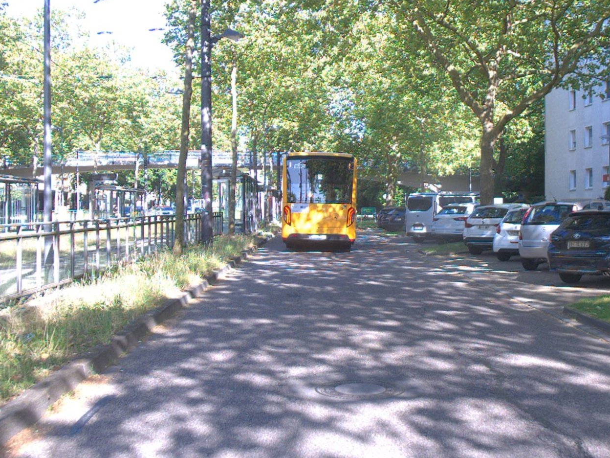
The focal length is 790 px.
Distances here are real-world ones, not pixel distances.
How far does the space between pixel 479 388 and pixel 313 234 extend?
19916 mm

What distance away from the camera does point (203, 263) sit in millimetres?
16065

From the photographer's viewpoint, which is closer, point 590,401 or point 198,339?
point 590,401

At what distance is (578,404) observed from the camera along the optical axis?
6108 mm

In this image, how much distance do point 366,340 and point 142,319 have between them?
8.85ft

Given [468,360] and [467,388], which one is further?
[468,360]

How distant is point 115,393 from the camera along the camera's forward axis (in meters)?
6.33

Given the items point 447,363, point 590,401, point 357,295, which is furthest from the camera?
point 357,295

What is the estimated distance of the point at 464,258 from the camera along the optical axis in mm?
22587

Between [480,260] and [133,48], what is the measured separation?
40.5 meters

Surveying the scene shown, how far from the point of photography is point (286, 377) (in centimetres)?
710

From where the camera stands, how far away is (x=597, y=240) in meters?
14.4

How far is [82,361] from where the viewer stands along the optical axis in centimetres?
704

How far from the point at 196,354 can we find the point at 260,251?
17377 mm

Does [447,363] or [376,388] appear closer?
[376,388]

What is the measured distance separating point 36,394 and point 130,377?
134 cm

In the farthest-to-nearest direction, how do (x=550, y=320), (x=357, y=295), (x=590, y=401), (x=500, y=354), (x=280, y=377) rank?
(x=357, y=295) → (x=550, y=320) → (x=500, y=354) → (x=280, y=377) → (x=590, y=401)

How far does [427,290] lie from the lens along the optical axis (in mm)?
14313

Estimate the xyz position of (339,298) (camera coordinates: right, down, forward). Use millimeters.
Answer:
(575, 1090, 13055)

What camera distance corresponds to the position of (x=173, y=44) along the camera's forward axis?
3258 cm

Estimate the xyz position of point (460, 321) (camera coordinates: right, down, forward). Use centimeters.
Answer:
(207, 117, 1048)

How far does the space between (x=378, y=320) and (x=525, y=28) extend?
23137 mm

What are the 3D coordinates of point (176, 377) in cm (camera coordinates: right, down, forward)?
(-112, 123, 694)
